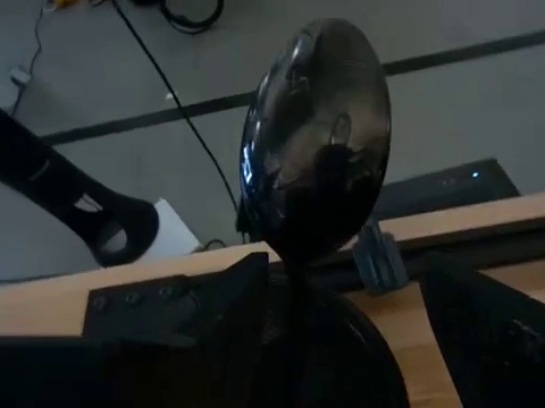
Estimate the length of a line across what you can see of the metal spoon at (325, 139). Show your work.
True span ≈ 4.4 cm
Edges: (243, 127), (390, 150)
Span in the image = √((390 - 243)² + (150 - 127)²) = 149 px
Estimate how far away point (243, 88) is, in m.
1.50
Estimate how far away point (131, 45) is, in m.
1.74
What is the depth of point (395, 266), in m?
0.20
